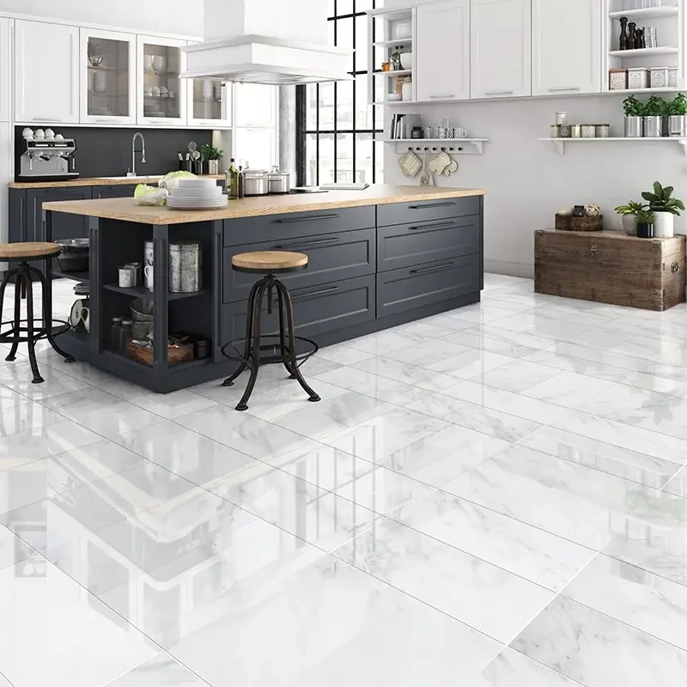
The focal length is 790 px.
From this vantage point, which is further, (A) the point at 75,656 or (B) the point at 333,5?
(B) the point at 333,5

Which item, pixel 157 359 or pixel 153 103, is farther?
pixel 153 103

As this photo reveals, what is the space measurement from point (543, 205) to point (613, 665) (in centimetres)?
550

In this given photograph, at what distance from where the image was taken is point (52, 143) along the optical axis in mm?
6980

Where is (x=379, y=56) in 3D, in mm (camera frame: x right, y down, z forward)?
(372, -2928, 8039)

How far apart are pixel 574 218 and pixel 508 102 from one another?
138 cm

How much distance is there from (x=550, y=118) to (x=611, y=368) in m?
3.13

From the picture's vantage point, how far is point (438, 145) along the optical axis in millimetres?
7480

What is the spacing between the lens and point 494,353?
4574 mm

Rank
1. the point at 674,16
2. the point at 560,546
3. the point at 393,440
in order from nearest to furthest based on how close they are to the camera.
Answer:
1. the point at 560,546
2. the point at 393,440
3. the point at 674,16

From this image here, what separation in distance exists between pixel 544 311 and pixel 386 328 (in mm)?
1288

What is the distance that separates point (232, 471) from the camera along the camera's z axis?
9.47 feet

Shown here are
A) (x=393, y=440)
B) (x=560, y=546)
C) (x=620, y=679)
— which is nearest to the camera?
(x=620, y=679)

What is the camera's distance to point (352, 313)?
4.81 metres

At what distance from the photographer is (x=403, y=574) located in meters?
2.18

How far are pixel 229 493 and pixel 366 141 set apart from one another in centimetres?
635

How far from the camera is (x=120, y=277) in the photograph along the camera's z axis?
154 inches

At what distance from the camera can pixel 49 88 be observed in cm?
686

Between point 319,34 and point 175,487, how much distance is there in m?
3.65

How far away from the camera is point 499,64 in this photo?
6.52 m

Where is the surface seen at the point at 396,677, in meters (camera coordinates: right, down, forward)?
(0.12, 0.74, 1.76)

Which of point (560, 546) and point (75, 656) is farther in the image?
point (560, 546)

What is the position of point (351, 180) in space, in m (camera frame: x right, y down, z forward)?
(0.09, -1.75, 8.49)
